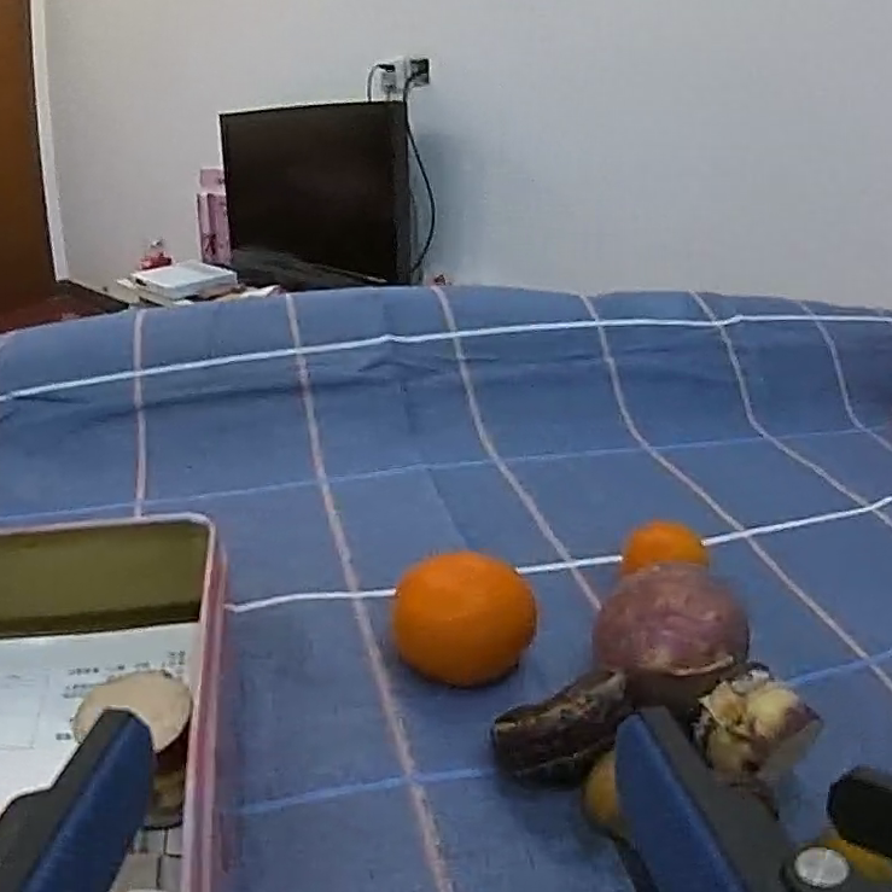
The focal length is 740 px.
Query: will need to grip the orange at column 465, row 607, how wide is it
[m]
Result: Just about 0.046 metres.
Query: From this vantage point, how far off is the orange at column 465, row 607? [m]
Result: Approximately 0.223 metres.
